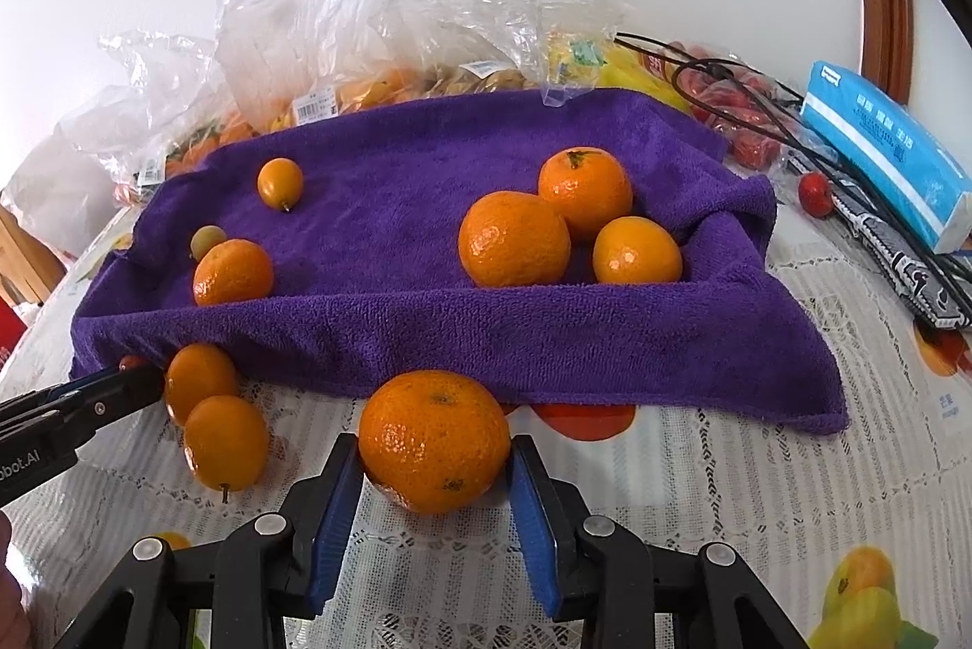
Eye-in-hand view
How far into the scene is the large orange, counting from the camera? Measure in cm. Just the number.
Answer: 10.0
Please report the distance between the lens and the tablecloth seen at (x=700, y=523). Measure in cm. Just the number.
Answer: 9.8
Please work out how wide the large orange is. Measure in cm. Just the number.
Answer: 4.0
From where this photo was taken, how far away is the purple towel? Measure in cm. Just the number.
Answer: 12.8
how far away is the tablecloth from the large orange seen at (x=435, y=441)
Measure in cm. Just the number.
Answer: 8.4
